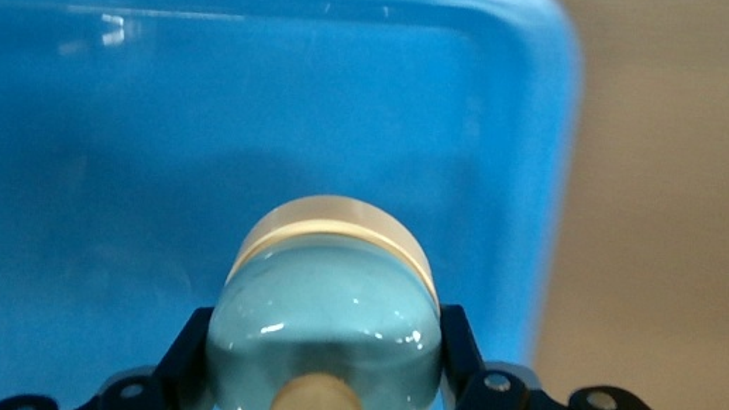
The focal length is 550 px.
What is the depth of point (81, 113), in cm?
19.9
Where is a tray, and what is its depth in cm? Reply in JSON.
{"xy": [530, 44], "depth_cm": 15.9}
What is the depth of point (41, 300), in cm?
22.5
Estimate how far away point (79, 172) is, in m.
0.206
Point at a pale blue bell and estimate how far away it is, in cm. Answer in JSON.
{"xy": [320, 305], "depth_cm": 12.2}
